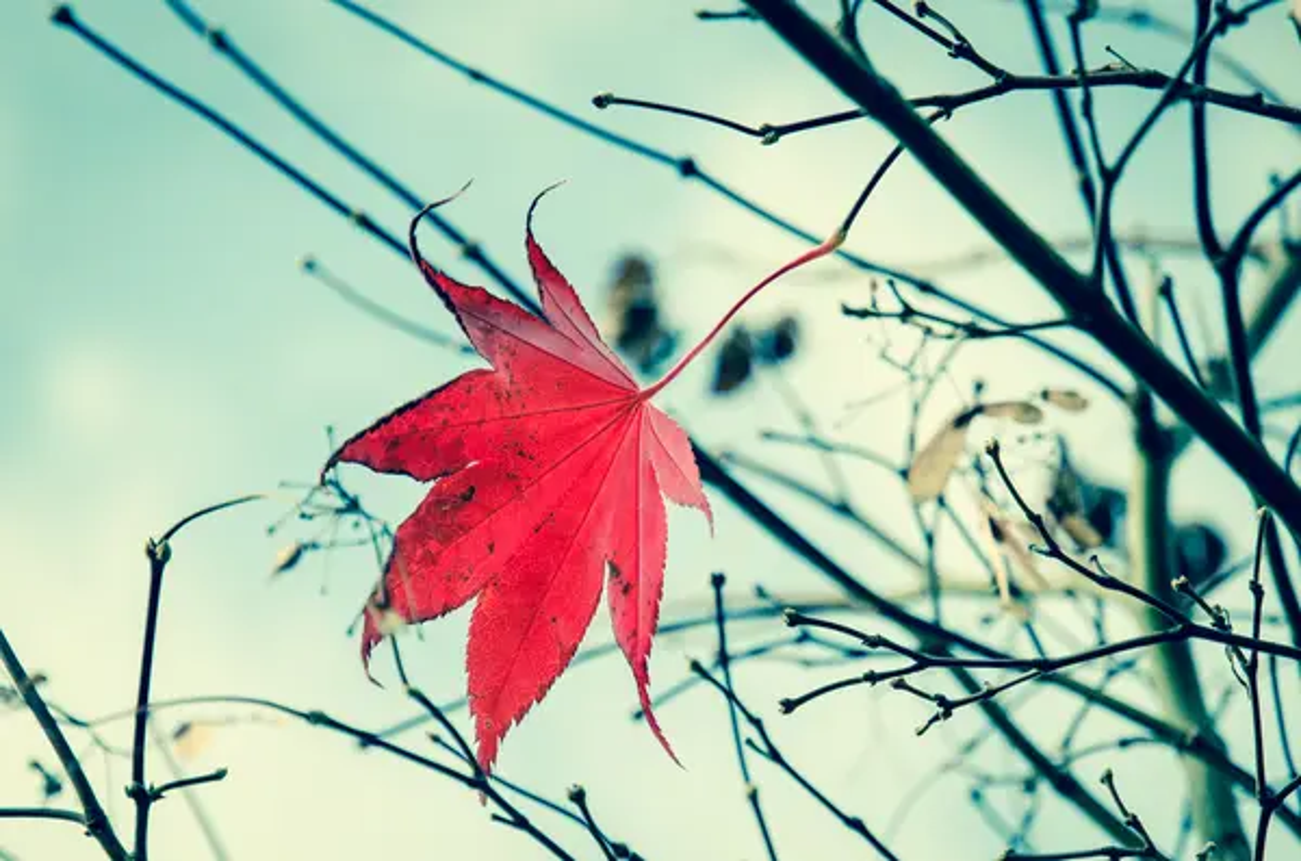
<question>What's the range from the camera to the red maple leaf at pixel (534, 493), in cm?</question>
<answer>24.9</answer>
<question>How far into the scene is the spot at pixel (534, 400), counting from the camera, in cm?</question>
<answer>24.8</answer>
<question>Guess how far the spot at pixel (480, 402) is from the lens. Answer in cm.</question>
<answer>24.2</answer>
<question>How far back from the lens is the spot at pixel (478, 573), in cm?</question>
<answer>24.0</answer>
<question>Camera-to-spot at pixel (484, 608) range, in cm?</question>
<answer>23.9</answer>
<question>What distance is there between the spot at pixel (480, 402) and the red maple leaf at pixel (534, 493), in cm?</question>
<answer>1.7</answer>
